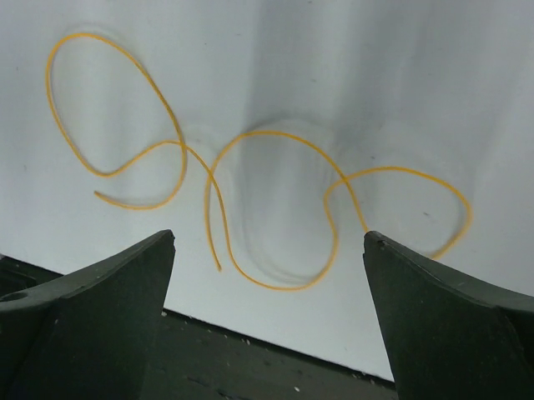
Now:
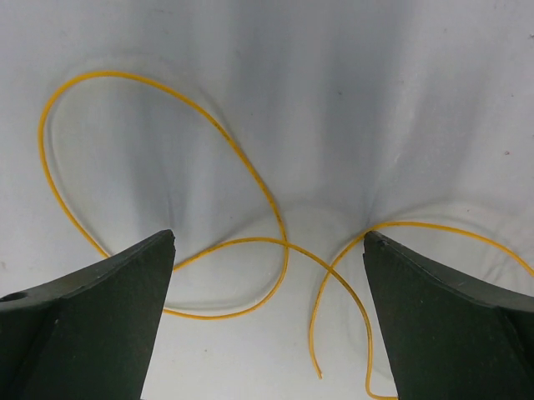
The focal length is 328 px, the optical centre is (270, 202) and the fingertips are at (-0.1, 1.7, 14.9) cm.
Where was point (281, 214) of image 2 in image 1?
[180, 128]
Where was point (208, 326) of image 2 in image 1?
[141, 216]
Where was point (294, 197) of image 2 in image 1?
[187, 116]
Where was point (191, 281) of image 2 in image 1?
[130, 179]
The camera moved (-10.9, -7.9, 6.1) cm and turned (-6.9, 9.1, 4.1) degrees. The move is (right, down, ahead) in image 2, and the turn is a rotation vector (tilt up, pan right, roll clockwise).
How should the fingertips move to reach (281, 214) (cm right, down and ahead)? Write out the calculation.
Match in image 1: (180, 128)
Lens distortion: small
Without the rotation = (180, 128) rotated by (6.9, -9.1, -4.1) degrees = (109, 88)
Shift in x = 109 − 281 = -172 px
Pixels from centre = 109 − 270 = -161 px
Depth = (focal length × move right − pixels from centre × move ahead) ÷ shift = (328 × (-10.9) − (-161) × 6.1) ÷ (-172) = (-3575.2 − (-982.1)) ÷ (-172) = -2593.1 ÷ (-172) = 15.1 cm
Right of the camera = (x − centre x) × depth ÷ focal length = (281 − 270) × 15.1 ÷ 328 = 0.5 cm
Down from the camera = (y − centre y) × depth ÷ focal length = (214 − 202) × 15.1 ÷ 328 = 0.6 cm
From the fingertips = (right, down, depth) − fingertips = (0.5, 0.6, 15.1) − (-0.1, 1.7, 14.9) = (0.6, -1.1, 0.2) cm
Between the fingers? maybe
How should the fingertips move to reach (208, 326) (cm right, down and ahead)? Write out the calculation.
Match in image 1: (141, 216)
Lens distortion: small
Without the rotation = (141, 216) rotated by (6.9, -9.1, -4.1) degrees = (76, 188)
Shift in y = 188 − 326 = -138 px
Pixels from centre = 188 − 202 = -14 px
Depth = (focal length × move down − pixels from centre × move ahead) ÷ shift = (328 × (-7.9) − (-14) × 6.1) ÷ (-138) = (-2591.2 − (-85.4)) ÷ (-138) = -2505.8 ÷ (-138) = 18.2 cm
Right of the camera = (x − centre x) × depth ÷ focal length = (208 − 270) × 18.2 ÷ 328 = -3.4 cm
Down from the camera = (y − centre y) × depth ÷ focal length = (326 − 202) × 18.2 ÷ 328 = 6.9 cm
From the fingertips = (right, down, depth) − fingertips = (-3.4, 6.9, 18.2) − (-0.1, 1.7, 14.9) = (-3.3, 5.2, 3.3) cm
Between the fingers? no
